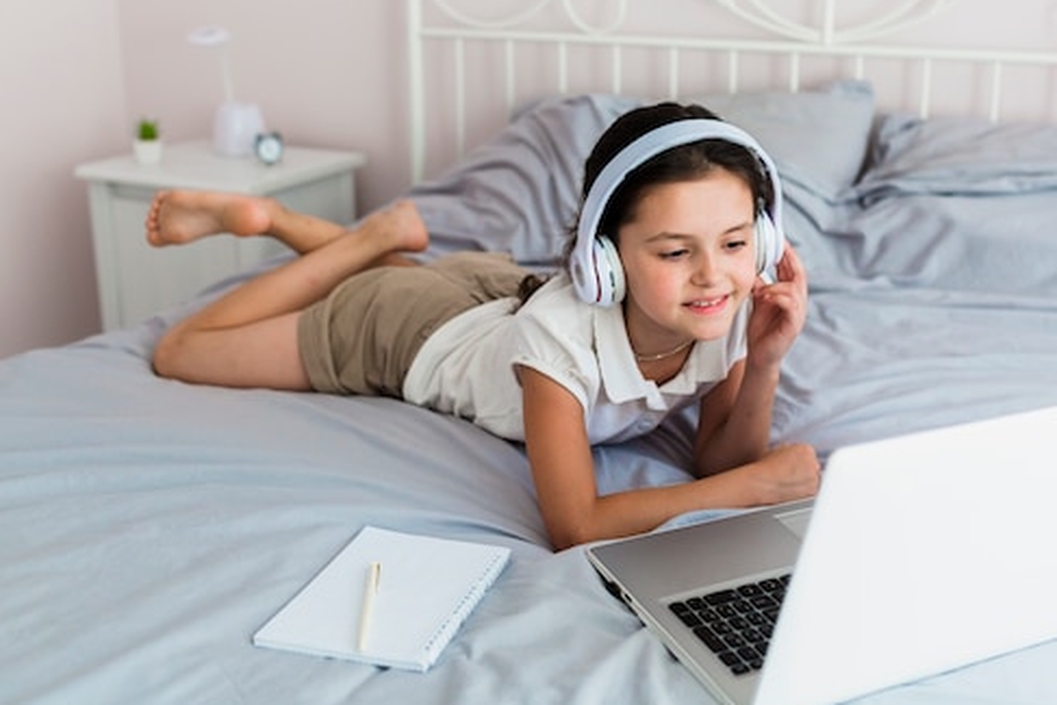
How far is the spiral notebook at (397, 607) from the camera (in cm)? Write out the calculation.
Edge pixels: (253, 643), (510, 552)
Physical span ≈ 21.7 cm
Span in pixels = √((510 - 253)² + (643 - 552)²) = 273 px
Focal length ≈ 1200 px
Depth = focal length × physical span / span in pixels = 1200 × 21.7 / 273 = 95.4 cm
